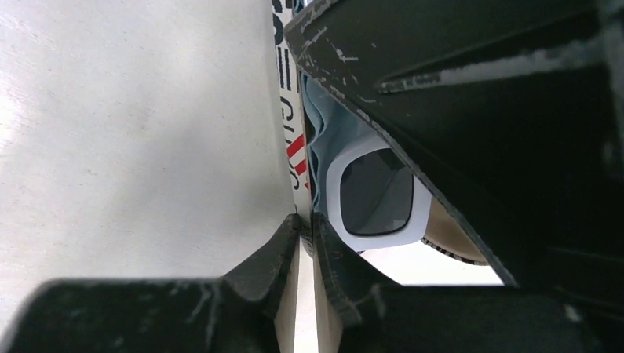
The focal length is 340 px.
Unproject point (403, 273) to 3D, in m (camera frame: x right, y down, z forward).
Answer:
(0.065, 0.068, 0.238)

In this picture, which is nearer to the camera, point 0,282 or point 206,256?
point 0,282

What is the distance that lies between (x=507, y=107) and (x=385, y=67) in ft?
0.083

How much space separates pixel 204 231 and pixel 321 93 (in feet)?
0.234

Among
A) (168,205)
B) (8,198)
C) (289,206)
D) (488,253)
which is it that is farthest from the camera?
(289,206)

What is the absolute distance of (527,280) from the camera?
61mm

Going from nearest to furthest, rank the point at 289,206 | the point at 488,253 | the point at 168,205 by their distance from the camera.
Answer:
1. the point at 488,253
2. the point at 168,205
3. the point at 289,206

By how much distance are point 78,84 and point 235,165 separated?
2.28 inches

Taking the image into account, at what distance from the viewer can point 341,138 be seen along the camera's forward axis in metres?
0.126

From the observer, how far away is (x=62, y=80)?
0.095m

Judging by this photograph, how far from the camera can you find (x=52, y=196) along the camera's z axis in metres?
0.101

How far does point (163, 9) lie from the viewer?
0.105 m

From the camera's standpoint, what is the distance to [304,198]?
13.6 cm

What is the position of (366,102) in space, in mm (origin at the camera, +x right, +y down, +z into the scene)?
(13, -17, 79)

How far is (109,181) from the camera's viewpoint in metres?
0.110

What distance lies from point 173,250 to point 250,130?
56mm

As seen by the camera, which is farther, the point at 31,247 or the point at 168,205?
the point at 168,205

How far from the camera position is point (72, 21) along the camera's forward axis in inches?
3.66

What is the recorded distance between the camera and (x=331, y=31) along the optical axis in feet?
0.249

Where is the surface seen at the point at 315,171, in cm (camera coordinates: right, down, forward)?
(0.1, -0.2, 13.0)

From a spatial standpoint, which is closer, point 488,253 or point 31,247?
point 488,253

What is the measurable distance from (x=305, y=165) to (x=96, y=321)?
0.335 ft

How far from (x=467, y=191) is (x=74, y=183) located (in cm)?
11.1
